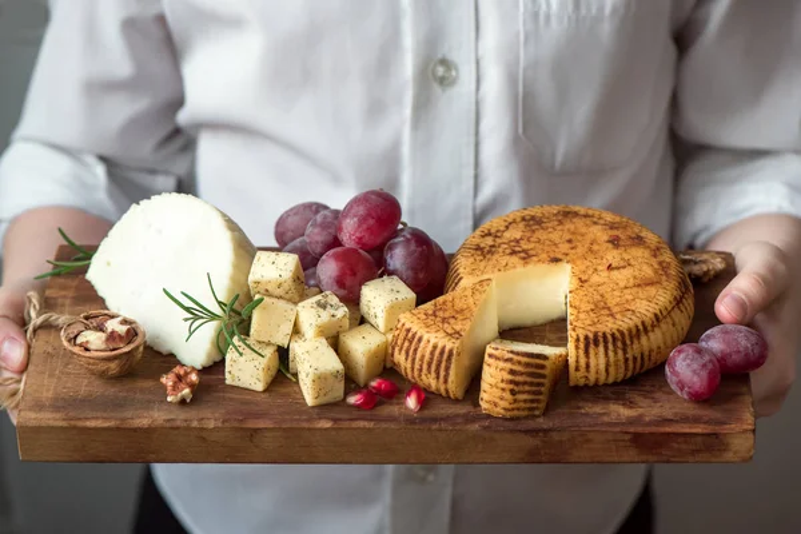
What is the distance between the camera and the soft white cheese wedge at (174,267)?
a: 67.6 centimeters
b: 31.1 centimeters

a

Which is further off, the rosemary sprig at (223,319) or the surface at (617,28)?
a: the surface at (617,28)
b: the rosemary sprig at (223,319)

a

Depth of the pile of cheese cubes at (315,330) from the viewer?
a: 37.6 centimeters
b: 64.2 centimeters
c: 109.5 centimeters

b

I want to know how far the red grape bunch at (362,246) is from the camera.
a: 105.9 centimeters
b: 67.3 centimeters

b

